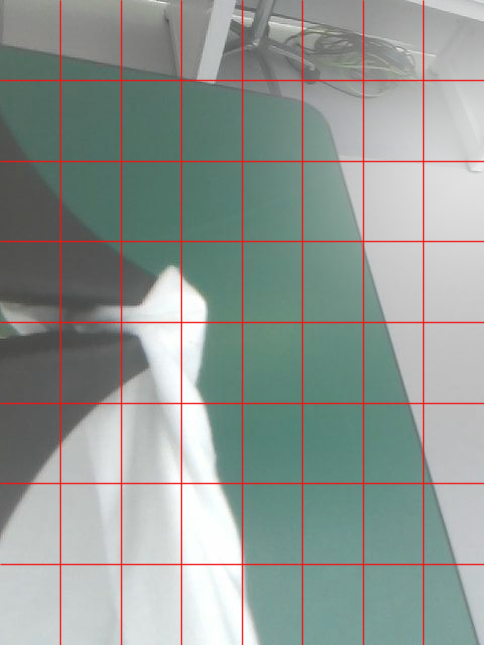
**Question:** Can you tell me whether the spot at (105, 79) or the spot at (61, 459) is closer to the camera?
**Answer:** The nearer one is the spot at (61, 459).

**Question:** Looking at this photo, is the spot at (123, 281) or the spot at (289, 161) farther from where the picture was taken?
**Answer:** The spot at (289, 161), I'd say.

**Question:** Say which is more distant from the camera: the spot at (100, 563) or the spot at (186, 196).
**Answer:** The spot at (186, 196) sits farther back.

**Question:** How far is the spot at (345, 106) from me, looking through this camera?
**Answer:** That's 178.4 centimeters.

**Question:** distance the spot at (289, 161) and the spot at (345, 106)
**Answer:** It's about 150.0 centimeters.

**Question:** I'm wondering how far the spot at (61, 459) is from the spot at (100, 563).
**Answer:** My estimate is 5.7 centimeters.

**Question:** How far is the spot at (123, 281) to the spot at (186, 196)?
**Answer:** I'd say 30.1 centimeters.

